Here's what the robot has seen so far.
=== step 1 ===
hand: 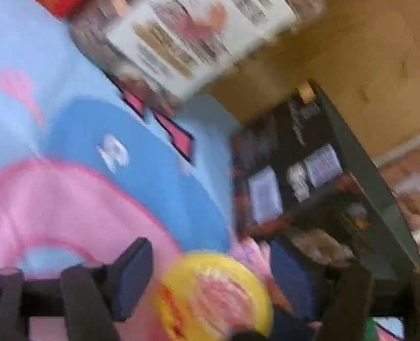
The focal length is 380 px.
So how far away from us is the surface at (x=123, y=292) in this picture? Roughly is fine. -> Around 99 millimetres.
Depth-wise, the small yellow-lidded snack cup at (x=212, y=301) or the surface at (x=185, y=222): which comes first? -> Closer: the small yellow-lidded snack cup at (x=212, y=301)
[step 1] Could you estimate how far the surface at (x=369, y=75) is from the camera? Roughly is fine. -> 373 millimetres or so.
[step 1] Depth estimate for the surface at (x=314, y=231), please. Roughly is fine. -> The depth is 223 millimetres.
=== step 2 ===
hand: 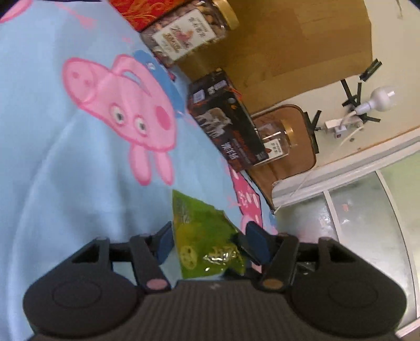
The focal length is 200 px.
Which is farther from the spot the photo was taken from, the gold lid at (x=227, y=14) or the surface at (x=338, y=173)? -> The surface at (x=338, y=173) is further.
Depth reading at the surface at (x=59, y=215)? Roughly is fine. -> I'd say 84 millimetres.
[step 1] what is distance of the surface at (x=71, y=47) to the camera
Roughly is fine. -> Roughly 190 millimetres from the viewpoint.
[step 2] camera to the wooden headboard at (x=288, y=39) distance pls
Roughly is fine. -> Estimated at 363 millimetres.
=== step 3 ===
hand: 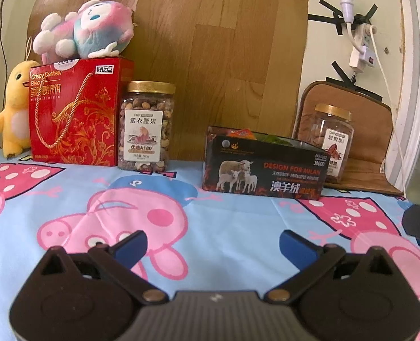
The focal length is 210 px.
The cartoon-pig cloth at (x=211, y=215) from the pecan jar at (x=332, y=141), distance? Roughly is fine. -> Roughly 310 millimetres in a straight line.
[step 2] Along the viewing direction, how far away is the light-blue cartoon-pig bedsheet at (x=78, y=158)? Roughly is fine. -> Close to 106 millimetres.
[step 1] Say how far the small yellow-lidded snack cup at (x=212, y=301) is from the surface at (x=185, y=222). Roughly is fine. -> Just about 63 millimetres.
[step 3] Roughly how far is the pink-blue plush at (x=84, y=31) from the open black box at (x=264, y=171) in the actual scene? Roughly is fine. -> My estimate is 398 millimetres.
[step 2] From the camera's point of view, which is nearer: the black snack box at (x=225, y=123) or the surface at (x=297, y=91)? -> The black snack box at (x=225, y=123) is nearer.
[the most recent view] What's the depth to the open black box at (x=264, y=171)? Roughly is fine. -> The camera is 300 millimetres from the open black box at (x=264, y=171).
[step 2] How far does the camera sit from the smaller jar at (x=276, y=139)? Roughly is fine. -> The smaller jar at (x=276, y=139) sits about 502 millimetres away.
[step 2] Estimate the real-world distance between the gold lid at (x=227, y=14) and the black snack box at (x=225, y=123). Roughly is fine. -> About 200 millimetres apart.
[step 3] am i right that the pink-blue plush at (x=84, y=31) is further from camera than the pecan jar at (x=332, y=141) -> no
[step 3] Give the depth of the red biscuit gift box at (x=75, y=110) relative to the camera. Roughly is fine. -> It's roughly 306 millimetres from the lens.
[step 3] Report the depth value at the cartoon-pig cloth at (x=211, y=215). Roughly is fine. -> 243 millimetres from the camera.
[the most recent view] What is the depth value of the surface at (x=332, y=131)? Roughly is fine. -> I'd say 380 millimetres.
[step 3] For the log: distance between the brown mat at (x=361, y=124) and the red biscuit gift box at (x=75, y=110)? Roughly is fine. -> Looks like 677 millimetres.
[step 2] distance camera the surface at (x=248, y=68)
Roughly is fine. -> 439 millimetres from the camera.
